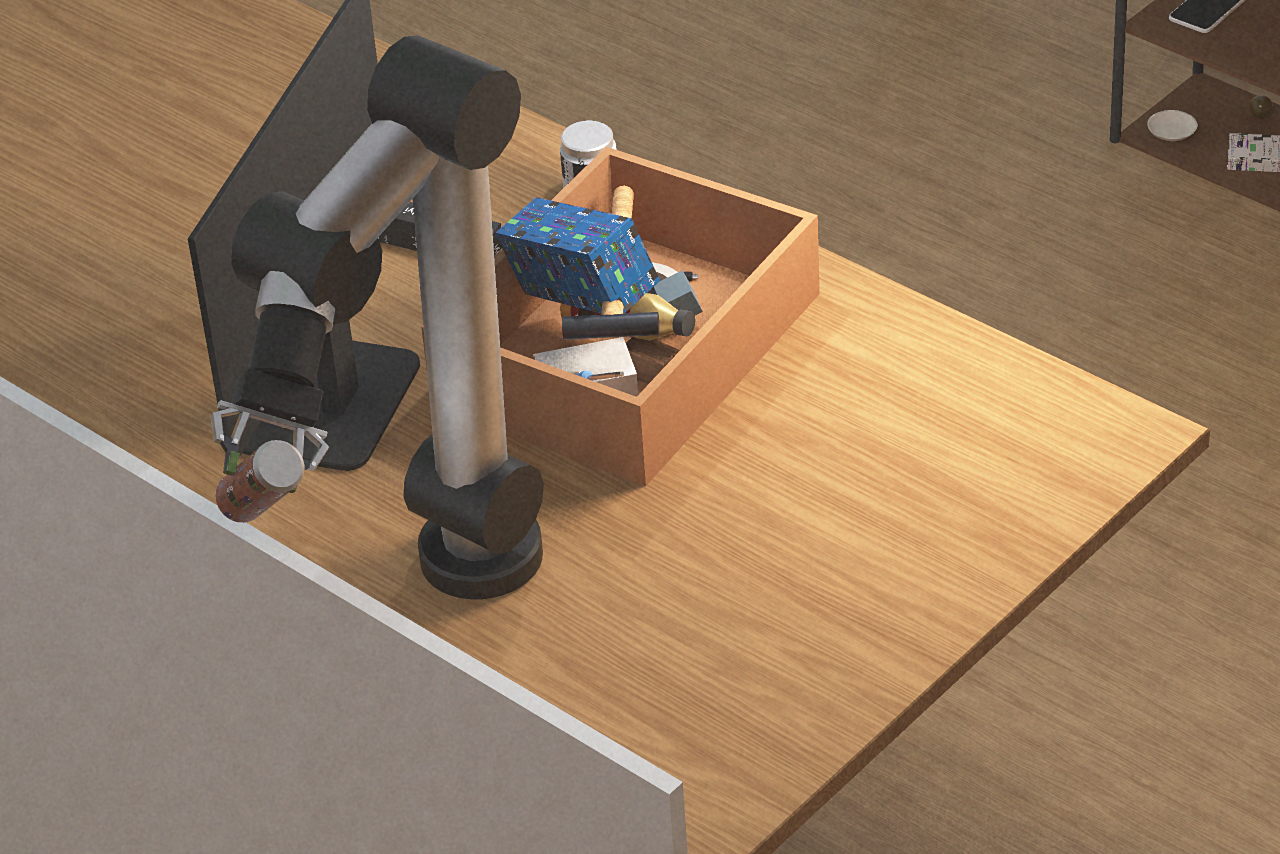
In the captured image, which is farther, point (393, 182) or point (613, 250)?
point (613, 250)

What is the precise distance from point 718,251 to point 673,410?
1.153ft

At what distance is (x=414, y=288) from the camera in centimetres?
410.8

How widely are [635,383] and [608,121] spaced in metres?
2.016

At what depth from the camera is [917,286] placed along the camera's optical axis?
17.810 feet

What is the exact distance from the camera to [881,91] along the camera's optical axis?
230.35 inches

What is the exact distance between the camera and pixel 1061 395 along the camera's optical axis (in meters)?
3.886

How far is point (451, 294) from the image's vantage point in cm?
344.5

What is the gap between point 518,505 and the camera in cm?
363.7

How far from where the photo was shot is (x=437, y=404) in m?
3.550

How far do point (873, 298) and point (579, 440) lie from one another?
0.450 meters

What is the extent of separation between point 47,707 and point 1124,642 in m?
1.592

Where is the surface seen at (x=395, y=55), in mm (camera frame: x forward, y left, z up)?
(3325, 244, 371)

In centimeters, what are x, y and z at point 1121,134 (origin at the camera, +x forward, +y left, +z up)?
(570.1, -82.5, 50.1)

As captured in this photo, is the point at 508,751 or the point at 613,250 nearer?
the point at 508,751

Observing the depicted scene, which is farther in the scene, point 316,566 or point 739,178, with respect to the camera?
point 739,178

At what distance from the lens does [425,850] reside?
3578mm
